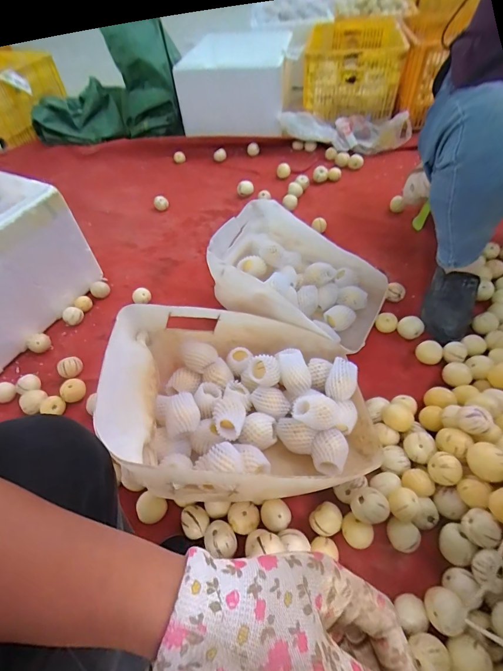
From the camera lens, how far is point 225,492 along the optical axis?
0.495m

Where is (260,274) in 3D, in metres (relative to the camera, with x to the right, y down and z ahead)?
(0.021, -0.151, 0.843)

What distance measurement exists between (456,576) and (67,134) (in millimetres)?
2074

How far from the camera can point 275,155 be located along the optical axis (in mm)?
1383

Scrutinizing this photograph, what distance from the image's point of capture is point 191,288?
1.029 meters

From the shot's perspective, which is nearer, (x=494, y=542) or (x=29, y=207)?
(x=494, y=542)

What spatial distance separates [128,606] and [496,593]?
552 mm

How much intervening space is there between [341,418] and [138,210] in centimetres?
104.3

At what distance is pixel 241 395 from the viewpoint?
0.636 m

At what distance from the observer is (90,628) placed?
170 millimetres

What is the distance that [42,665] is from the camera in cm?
30.0

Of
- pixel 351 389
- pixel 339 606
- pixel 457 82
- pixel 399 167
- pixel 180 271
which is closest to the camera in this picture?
pixel 339 606

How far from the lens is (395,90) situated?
1.359 meters

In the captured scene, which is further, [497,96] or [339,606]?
[497,96]

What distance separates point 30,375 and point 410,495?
0.843 metres

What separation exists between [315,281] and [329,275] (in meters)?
0.038

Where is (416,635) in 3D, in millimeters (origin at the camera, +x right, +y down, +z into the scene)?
(223, 406, 459)

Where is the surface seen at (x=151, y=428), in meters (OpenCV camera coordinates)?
(-0.156, 0.145, 0.529)

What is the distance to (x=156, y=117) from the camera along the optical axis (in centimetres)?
140.8

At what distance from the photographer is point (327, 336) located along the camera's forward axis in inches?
29.39

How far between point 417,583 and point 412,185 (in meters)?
0.948

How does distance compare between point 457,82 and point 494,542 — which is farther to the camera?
point 457,82

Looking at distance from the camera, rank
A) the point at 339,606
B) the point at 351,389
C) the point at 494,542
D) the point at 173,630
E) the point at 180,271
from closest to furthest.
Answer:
the point at 173,630, the point at 339,606, the point at 494,542, the point at 351,389, the point at 180,271
